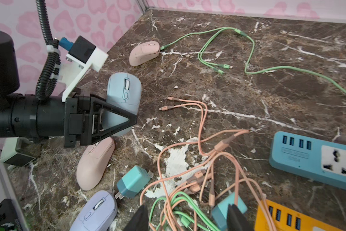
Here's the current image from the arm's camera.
### Lateral offset direction of the pink mouse near (96,164) relative to the TCP: left or right?
Left.

### How much farther forward along the gripper's pointing direction is the light blue mouse near (123,89) than the fingertips?
0.177 m.

### Relative to where the hand is now, is the light blue mouse near (123,89) left or right?
Left.

### how much further does the gripper need to advance to be level with the pink mouse near (96,164)
0.185 m.

